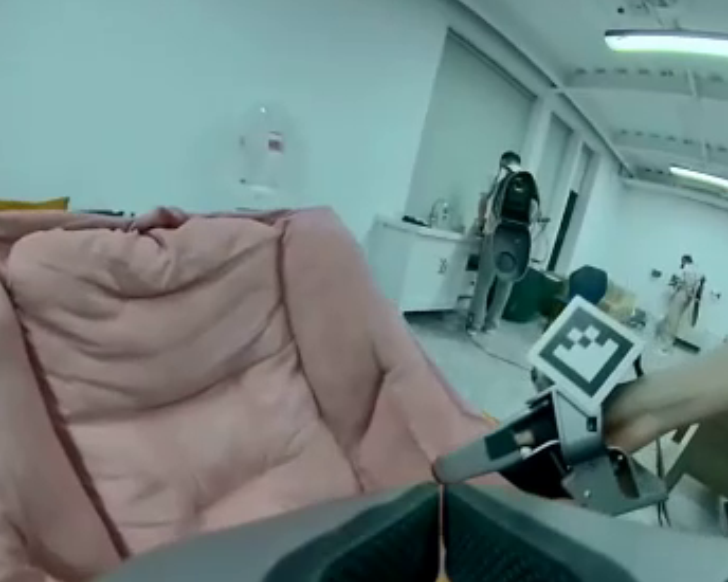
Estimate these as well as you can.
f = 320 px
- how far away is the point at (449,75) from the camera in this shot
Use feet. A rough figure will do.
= 8
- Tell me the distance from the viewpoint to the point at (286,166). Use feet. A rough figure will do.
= 7
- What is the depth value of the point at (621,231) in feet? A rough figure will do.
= 14
